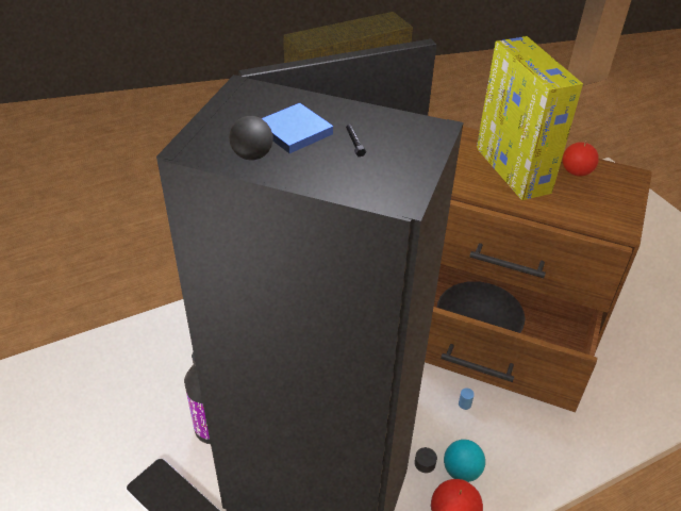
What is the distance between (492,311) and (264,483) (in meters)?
0.606

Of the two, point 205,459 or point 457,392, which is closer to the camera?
point 205,459

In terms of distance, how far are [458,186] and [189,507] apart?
67.8 centimetres

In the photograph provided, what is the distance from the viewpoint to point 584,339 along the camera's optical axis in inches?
54.17

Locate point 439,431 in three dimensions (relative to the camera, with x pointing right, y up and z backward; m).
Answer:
(0.170, -0.302, -1.230)

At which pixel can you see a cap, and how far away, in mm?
(426, 460), 1166 mm

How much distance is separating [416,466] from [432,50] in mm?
674

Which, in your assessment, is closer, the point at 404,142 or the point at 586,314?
the point at 404,142

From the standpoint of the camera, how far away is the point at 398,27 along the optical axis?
9.030 ft

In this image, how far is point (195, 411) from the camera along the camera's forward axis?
45.11 inches

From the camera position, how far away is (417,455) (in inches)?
46.16

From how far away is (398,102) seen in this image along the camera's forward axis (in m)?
0.873

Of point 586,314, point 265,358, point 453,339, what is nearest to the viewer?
point 265,358

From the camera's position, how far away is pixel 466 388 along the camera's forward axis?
1258mm

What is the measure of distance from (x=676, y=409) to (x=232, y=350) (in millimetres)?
866

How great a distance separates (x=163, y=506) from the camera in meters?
1.112

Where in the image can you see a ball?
(251,137)

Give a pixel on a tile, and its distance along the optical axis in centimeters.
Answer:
(297, 128), 68.5 centimeters

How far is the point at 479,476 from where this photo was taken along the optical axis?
113.6 cm

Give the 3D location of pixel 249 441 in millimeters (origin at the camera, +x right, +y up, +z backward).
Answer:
(-120, -244, -944)
